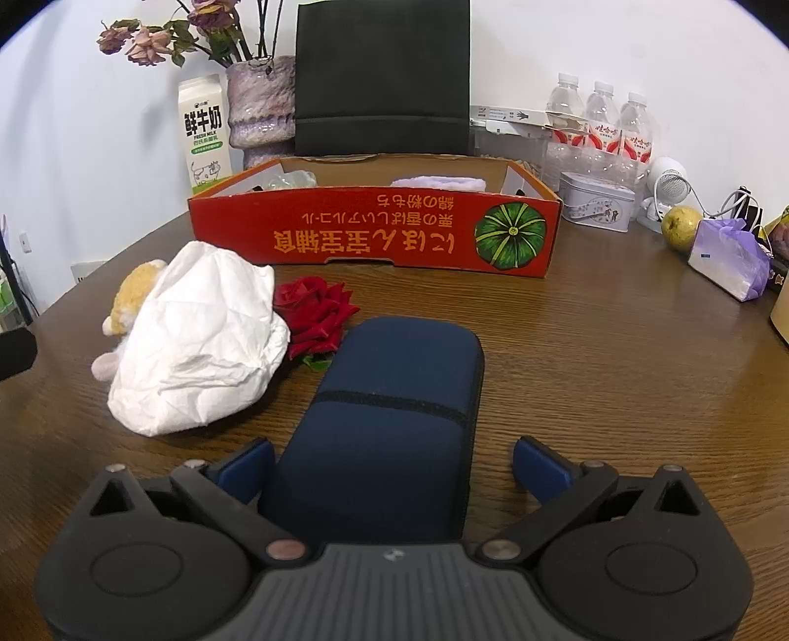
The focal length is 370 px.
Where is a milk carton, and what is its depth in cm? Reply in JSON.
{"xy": [201, 101], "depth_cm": 40.0}
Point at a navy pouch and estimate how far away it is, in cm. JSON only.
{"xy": [376, 461], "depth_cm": 12.0}
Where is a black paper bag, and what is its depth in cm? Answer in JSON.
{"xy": [382, 70], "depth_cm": 38.9}
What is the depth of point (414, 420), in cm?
13.3
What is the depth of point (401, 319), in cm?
19.4
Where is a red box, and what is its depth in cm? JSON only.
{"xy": [502, 230], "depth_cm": 27.2}
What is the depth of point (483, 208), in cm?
26.2
